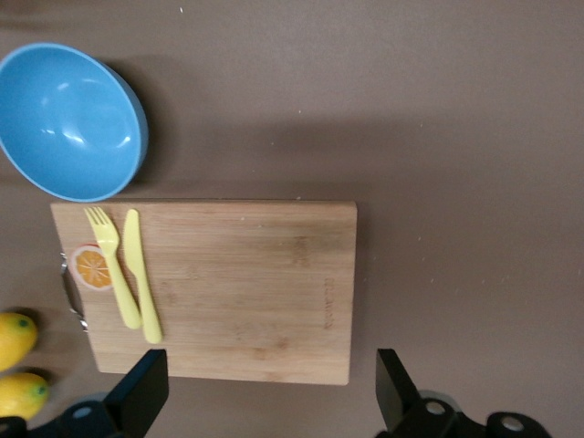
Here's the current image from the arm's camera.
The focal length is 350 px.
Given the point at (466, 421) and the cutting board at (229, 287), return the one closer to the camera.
the point at (466, 421)
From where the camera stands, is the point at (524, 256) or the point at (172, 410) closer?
the point at (524, 256)
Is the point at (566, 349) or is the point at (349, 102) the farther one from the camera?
the point at (566, 349)
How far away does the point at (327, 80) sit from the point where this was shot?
~12.8 inches
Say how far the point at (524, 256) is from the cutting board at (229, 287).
~12.7 inches
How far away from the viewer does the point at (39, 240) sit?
~16.3 inches
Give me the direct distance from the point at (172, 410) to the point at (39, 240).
~11.4 inches
